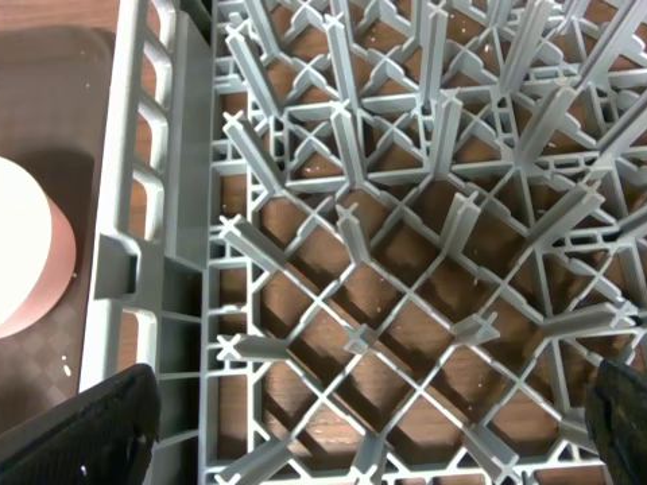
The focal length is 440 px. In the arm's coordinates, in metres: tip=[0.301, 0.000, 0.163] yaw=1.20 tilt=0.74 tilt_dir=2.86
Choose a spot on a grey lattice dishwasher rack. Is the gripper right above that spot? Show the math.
Grey lattice dishwasher rack: at (384, 214)
Going straight down, the gripper lands at: (390, 388)
Error right in the picture ≈ -0.003 m
Error up in the picture ≈ 0.107 m
Picture right, in the arm's axes = (cos(yaw), sin(yaw)) = (cos(1.20), sin(1.20)) = (0.362, 0.932)
Picture up, in the arm's axes = (-sin(yaw), cos(yaw)) = (-0.932, 0.362)
Move = error right · picture right + error up · picture up = -0.003 · (0.362, 0.932) + 0.107 · (-0.932, 0.362) = (-0.101, 0.036) m
New position = tip + move = (0.301, 0.000) + (-0.101, 0.036) = (0.200, 0.036) m
Length of the move = √((-0.101)² + 0.036²) = 0.107 m
Lined up (within 0.02 m)? 0.107 ≥ 0.02, so no
